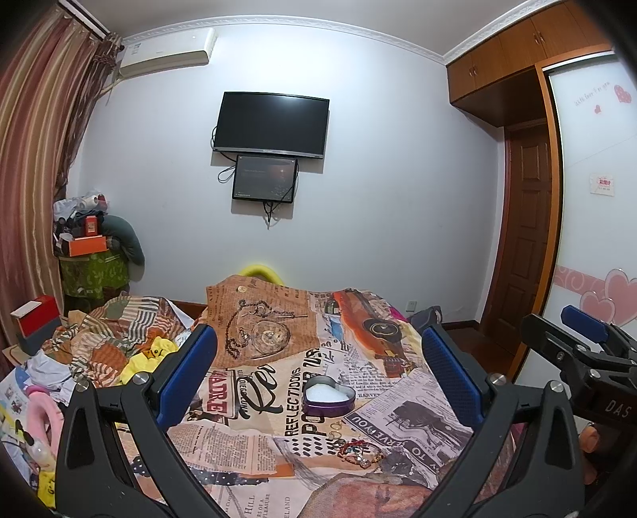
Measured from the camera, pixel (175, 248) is 152 centimetres away.
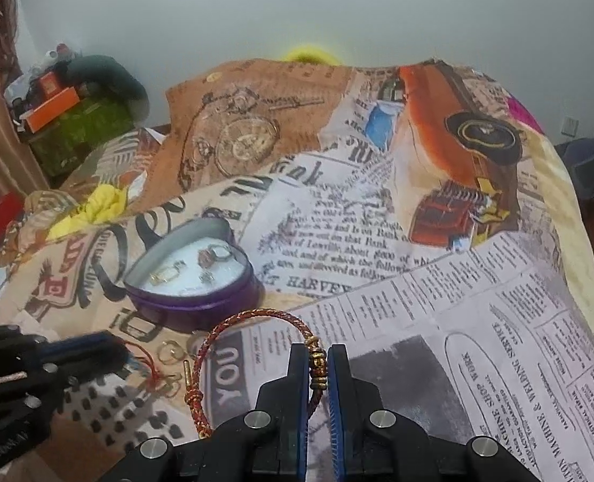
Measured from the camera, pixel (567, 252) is 34 centimetres away.
